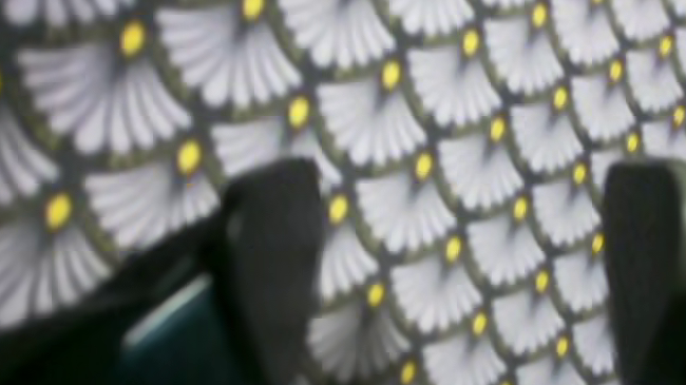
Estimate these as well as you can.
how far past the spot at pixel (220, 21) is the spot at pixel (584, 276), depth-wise Roughly 1.7 inches.
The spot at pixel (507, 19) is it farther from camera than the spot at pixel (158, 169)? Yes.
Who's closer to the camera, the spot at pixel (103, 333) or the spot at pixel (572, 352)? The spot at pixel (103, 333).
